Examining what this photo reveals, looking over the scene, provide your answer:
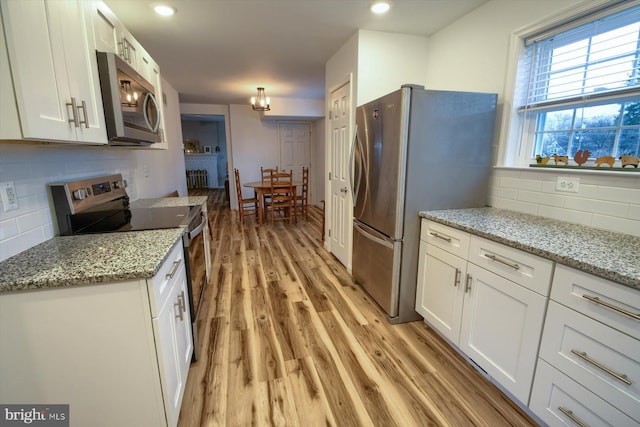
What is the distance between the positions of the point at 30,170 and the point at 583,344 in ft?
8.02

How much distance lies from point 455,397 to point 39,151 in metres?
2.43

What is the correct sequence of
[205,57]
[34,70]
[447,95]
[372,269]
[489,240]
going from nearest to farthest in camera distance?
[34,70]
[489,240]
[447,95]
[372,269]
[205,57]

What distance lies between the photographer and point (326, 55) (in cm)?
314

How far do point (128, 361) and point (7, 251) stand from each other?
684 mm

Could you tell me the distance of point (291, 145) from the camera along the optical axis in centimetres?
668

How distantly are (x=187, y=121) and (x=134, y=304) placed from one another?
10196 mm

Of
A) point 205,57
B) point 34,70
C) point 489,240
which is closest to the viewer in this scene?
point 34,70

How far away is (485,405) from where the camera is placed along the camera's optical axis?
4.69 ft

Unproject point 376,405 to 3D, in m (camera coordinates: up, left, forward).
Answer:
(-0.98, -0.29, 1.44)

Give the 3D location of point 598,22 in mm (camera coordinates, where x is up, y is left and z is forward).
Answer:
(1021, -1489, 1502)

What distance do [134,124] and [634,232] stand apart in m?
2.65

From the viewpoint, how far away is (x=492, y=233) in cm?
141

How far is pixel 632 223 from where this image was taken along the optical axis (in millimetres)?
1352

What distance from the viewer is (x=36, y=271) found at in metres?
1.01

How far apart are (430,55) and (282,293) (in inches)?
103

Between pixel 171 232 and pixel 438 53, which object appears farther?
pixel 438 53

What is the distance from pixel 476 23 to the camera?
6.97ft

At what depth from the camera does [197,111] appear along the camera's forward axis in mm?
5973

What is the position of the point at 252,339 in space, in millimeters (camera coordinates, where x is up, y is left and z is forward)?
(-872, 467, 1943)

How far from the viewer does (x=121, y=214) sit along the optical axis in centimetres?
188

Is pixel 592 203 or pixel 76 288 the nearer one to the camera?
pixel 76 288

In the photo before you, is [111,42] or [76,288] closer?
[76,288]
